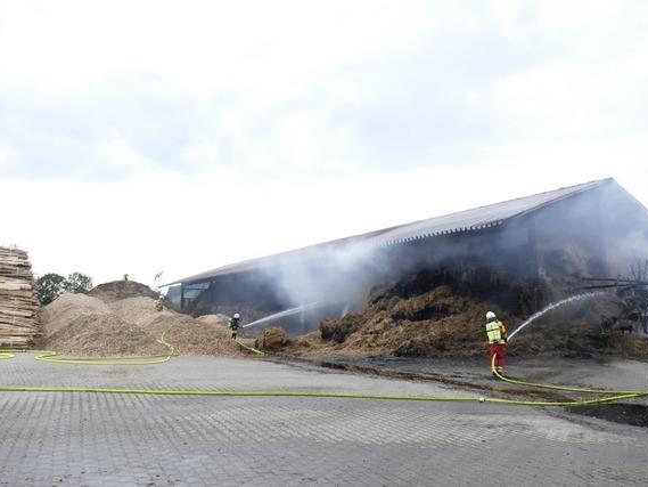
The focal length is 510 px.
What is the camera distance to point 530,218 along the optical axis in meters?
14.6

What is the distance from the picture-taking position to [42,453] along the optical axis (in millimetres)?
3837

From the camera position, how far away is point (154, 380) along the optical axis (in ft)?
27.8

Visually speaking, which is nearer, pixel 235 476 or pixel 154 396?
pixel 235 476

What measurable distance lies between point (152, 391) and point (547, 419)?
5021 mm

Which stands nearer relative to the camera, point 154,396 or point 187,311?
point 154,396

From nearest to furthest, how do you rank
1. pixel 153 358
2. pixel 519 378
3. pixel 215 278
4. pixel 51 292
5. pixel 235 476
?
pixel 235 476
pixel 519 378
pixel 153 358
pixel 215 278
pixel 51 292

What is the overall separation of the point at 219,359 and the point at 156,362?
93.9 inches

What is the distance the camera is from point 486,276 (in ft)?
50.1

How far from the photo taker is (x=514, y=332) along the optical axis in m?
13.8

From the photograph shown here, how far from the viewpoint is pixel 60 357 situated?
1258cm

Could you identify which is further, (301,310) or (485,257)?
(301,310)

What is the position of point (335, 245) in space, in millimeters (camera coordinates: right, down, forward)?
(511, 106, 22998)

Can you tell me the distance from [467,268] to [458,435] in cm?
1121

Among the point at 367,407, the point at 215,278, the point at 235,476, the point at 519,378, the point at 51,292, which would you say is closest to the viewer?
the point at 235,476

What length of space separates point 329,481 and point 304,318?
63.5 ft

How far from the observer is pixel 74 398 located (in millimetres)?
6193

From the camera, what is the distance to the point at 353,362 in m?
13.5

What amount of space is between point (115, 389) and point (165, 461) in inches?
144

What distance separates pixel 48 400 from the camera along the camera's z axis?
19.5 ft

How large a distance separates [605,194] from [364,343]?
356 inches

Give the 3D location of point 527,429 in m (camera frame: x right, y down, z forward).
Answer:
(2.19, 1.99, 5.50)

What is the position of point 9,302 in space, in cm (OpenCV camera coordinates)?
(-987, 186, 1616)
